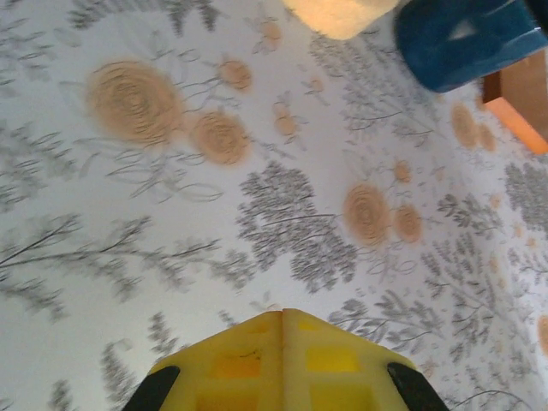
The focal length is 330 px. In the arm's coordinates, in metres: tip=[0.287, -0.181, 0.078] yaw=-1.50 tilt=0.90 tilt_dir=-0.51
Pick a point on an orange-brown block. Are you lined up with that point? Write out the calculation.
Orange-brown block: at (519, 107)
Going straight down, the gripper lands at: (199, 318)
Error right in the image ≈ 0.336 m
Error up in the image ≈ 0.202 m
Image right, in the arm's axes = (cos(yaw), sin(yaw)) = (cos(-1.50), sin(-1.50)) = (0.071, -0.997)
Image up, in the arm's axes = (-sin(yaw), cos(yaw)) = (0.997, 0.071)
Move = error right × image right + error up × image up = 0.336 × (0.071, -0.997) + 0.202 × (0.997, 0.071) = (0.225, -0.321) m
New position = tip + move = (0.287, -0.181) + (0.225, -0.321) = (0.512, -0.502) m
Distance to move = √(0.225² + (-0.321)²) = 0.392 m
Lined up (within 0.02 m)? 0.392 ≥ 0.02, so no
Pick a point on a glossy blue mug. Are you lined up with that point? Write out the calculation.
Glossy blue mug: at (462, 38)
Going straight down, the gripper lands at: (199, 318)
Error right in the image ≈ 0.167 m
Error up in the image ≈ 0.187 m
Image right, in the arm's axes = (cos(yaw), sin(yaw)) = (cos(-1.50), sin(-1.50)) = (0.071, -0.997)
Image up, in the arm's axes = (-sin(yaw), cos(yaw)) = (0.997, 0.071)
Move = error right × image right + error up × image up = 0.167 × (0.071, -0.997) + 0.187 × (0.997, 0.071) = (0.198, -0.153) m
New position = tip + move = (0.287, -0.181) + (0.198, -0.153) = (0.485, -0.334) m
Distance to move = √(0.198² + (-0.153)²) = 0.250 m
Lined up (within 0.02 m)? 0.250 ≥ 0.02, so no
